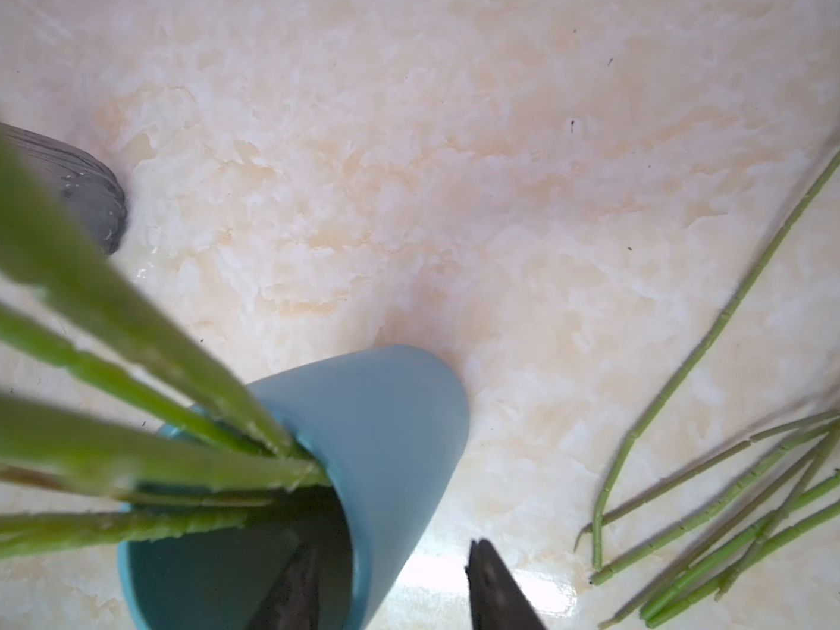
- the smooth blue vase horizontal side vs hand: left
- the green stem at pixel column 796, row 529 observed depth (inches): 9.3
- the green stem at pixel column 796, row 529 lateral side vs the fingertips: right
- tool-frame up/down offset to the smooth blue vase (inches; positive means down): +1.2
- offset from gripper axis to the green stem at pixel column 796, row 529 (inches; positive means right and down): +9.6, +4.5
